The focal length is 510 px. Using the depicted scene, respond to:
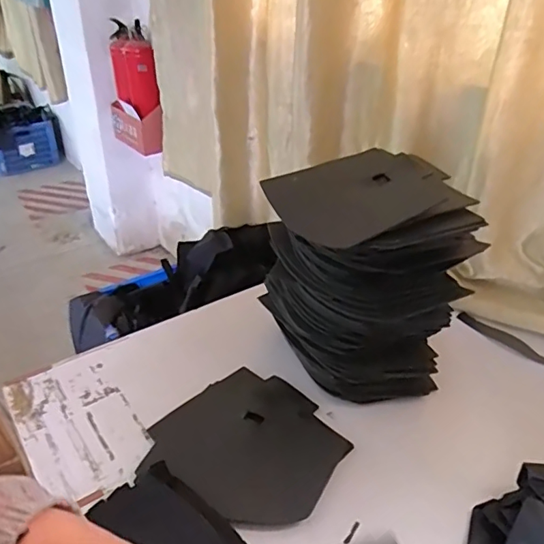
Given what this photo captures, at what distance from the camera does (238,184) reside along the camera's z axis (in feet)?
5.341

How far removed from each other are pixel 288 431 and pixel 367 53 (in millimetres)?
852

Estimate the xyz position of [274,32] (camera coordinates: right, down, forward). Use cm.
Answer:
(0.6, -59.7, 127.8)

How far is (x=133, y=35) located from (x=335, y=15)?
1.054 metres

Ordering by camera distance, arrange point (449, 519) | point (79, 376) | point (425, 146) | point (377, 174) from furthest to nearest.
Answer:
point (425, 146)
point (79, 376)
point (377, 174)
point (449, 519)

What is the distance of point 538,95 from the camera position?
803 millimetres

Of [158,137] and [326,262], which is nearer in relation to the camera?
[326,262]

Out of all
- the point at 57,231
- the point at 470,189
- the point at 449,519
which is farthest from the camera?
the point at 57,231

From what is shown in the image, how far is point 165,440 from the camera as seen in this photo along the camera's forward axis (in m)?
0.678

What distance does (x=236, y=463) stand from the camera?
0.639 m

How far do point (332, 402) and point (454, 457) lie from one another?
0.174 meters

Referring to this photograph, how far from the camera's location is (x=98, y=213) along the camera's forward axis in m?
2.437

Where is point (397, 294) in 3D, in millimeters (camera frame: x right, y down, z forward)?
(161, 28, 657)

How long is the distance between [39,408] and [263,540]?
0.379 m

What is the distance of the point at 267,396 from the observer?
2.395 ft

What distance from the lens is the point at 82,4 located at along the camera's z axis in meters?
1.814

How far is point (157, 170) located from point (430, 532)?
1.876 meters

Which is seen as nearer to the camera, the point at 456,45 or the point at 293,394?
the point at 293,394

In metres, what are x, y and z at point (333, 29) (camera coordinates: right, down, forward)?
(0.134, -0.528, 1.119)

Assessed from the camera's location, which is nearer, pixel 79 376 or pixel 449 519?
pixel 449 519

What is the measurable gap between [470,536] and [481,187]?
0.569m

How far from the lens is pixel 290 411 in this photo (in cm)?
70.9

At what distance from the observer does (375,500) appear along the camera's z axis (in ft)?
1.985
